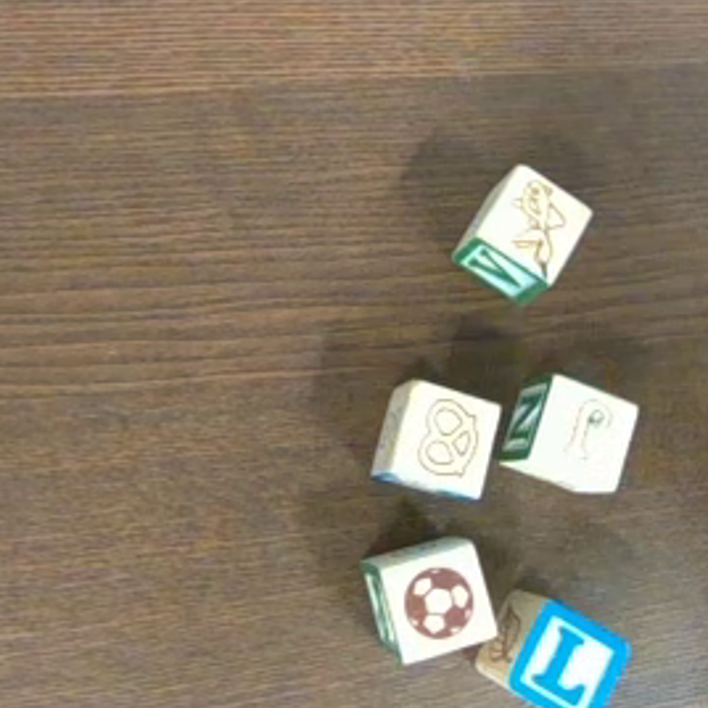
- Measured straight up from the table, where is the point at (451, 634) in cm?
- It's 3.1 cm up.
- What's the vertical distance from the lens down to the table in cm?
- It's 28.9 cm up.
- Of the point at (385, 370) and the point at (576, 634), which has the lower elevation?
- The point at (385, 370) is lower.
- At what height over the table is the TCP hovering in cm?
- I'd estimate 19.0 cm.
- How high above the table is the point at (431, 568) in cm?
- Its height is 3.2 cm.
